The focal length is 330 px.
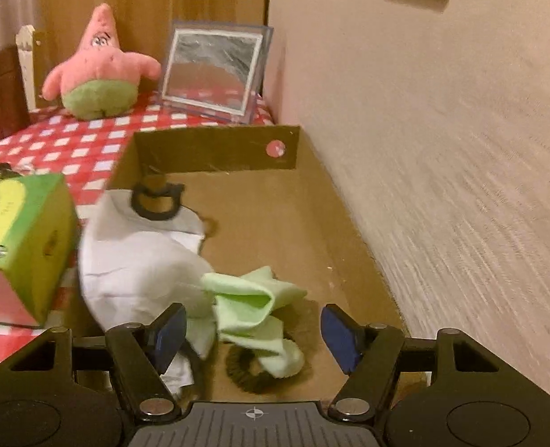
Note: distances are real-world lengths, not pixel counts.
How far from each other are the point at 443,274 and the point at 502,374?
107 mm

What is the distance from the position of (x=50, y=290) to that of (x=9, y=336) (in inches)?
2.44

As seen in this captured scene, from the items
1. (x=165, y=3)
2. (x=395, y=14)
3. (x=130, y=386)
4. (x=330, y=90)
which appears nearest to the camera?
(x=130, y=386)

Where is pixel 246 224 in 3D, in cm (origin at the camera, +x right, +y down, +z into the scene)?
(-3.0, 0.1, 35.1)

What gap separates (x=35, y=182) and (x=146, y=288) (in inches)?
7.10

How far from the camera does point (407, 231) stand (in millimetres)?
199

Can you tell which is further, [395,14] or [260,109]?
[260,109]

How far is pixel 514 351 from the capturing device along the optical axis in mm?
105

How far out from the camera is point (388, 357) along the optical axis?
3.00 inches

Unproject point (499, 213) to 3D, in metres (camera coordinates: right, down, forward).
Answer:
(0.097, -0.005, 0.121)

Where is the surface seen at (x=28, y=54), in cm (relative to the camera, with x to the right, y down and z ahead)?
(-89.2, -64.1, 87.0)

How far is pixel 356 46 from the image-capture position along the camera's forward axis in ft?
0.812

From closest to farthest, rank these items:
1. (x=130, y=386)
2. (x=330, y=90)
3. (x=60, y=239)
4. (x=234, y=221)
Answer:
1. (x=130, y=386)
2. (x=60, y=239)
3. (x=330, y=90)
4. (x=234, y=221)

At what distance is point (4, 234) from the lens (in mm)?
198

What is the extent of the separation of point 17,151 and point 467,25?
65.9 centimetres

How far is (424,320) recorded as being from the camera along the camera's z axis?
17.7cm

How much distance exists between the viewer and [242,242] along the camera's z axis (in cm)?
33.1

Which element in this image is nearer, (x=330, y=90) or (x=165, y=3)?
(x=330, y=90)

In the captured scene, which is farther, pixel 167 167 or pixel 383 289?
pixel 167 167

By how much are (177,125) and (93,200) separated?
234 mm

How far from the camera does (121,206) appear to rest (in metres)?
0.264

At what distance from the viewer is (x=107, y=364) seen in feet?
0.249

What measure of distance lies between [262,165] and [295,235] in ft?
0.450
